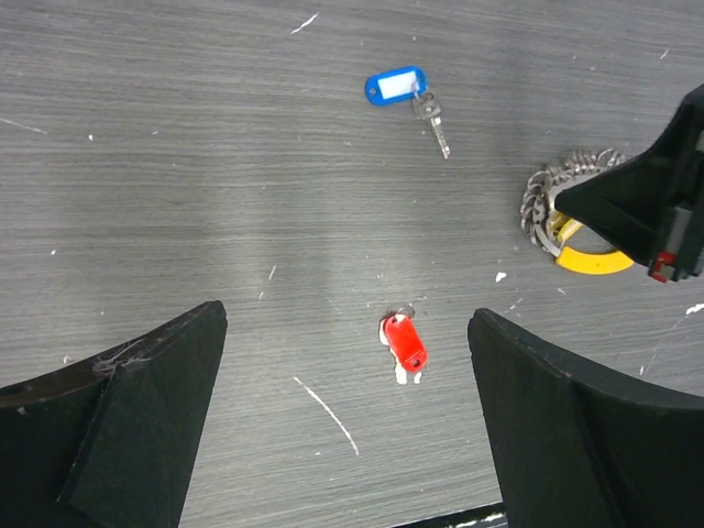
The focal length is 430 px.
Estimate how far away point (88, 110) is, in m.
0.259
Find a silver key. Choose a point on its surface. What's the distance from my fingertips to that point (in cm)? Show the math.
Where the fingertips would meet: pixel (345, 315), depth ≈ 14.9 cm
Silver key: pixel (426, 105), depth ≈ 32.4 cm
Forward = object depth - fingertip depth = 32.4 - 14.9 = 17.5 cm
Right of the fingertips ≈ 5.8 cm
Down from the fingertips ≈ -13.8 cm
Distance = √(forward² + right² + down²) = √(17.5² + 5.8² + (-13.8)²) = 23.0 cm
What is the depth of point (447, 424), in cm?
34.1
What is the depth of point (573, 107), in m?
0.369
